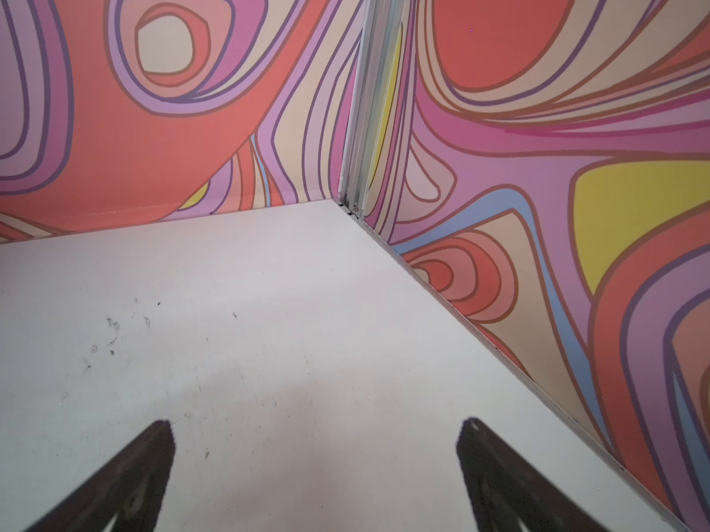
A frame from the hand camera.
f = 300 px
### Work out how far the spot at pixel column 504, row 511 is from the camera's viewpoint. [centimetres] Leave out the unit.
8.3

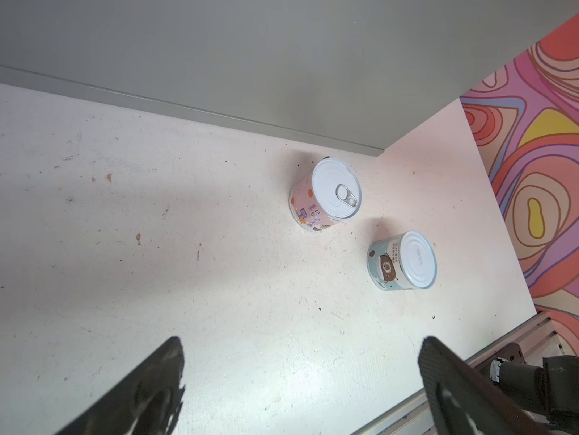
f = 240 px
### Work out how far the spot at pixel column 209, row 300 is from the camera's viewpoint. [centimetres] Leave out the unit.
25.9

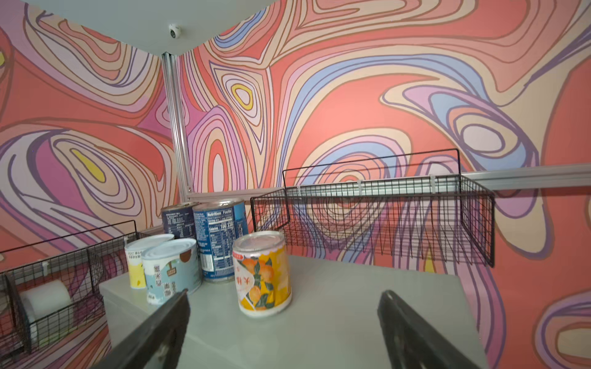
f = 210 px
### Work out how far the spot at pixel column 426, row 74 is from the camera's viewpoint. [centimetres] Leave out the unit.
42.3

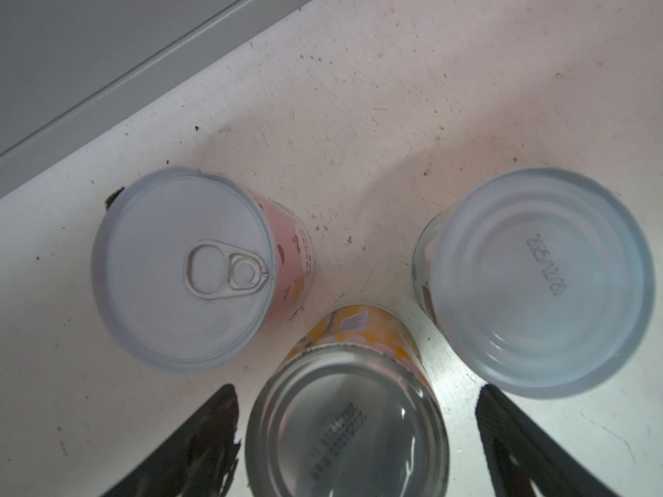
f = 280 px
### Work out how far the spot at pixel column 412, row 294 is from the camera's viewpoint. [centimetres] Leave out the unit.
15.7

